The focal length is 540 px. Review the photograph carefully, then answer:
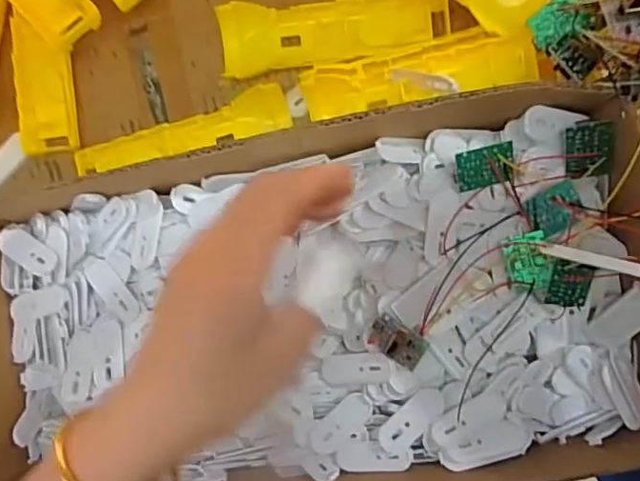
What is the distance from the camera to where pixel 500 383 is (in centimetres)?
34.1

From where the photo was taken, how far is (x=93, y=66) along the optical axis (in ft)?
1.411

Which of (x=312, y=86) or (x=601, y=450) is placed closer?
(x=601, y=450)

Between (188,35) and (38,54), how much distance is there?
0.114 m

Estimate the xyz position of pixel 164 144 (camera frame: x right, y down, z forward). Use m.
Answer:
(-0.117, -0.072, 0.409)

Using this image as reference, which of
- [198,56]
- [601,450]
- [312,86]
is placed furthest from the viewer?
[198,56]

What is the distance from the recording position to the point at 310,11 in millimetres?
393

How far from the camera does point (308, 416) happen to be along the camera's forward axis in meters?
0.359

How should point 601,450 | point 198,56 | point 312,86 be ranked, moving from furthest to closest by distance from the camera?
point 198,56 → point 312,86 → point 601,450

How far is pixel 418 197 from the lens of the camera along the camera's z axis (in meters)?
0.346

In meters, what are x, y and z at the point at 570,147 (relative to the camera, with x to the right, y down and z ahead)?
(0.151, -0.056, 0.328)

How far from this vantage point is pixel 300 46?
0.404m

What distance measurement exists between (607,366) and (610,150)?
0.424 feet

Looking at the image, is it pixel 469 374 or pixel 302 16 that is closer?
pixel 469 374

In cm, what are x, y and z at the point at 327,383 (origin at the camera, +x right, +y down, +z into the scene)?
(0.5, 9.7, 36.1)

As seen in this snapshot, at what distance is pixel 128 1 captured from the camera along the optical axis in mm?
403

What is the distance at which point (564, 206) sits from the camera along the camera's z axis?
321 mm

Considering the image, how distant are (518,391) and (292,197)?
21.0cm

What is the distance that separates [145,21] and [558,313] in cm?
37.3

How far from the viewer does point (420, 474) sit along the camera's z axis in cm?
33.6

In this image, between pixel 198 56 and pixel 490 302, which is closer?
pixel 490 302

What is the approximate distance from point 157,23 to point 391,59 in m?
0.191

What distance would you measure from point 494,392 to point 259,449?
0.536 feet
